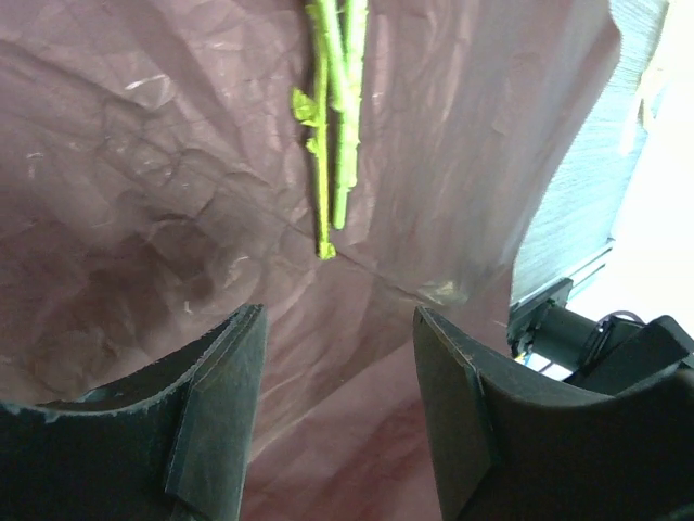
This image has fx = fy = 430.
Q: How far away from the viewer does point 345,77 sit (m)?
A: about 0.152 m
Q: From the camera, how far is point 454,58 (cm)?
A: about 21.1 cm
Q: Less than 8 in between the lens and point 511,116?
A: nope
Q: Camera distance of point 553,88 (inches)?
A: about 12.0 in
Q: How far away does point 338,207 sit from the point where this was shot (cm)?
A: about 18.7 cm
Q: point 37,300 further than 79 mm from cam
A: yep
